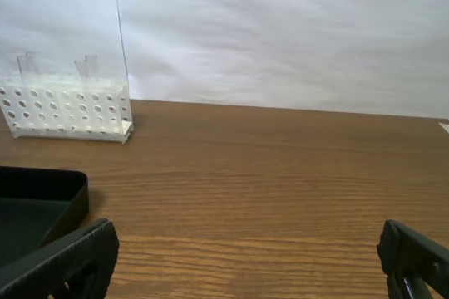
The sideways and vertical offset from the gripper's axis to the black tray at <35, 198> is 10.6 in to the left and 5.4 in down.
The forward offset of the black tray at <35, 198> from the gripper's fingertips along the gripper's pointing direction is 7.5 in.
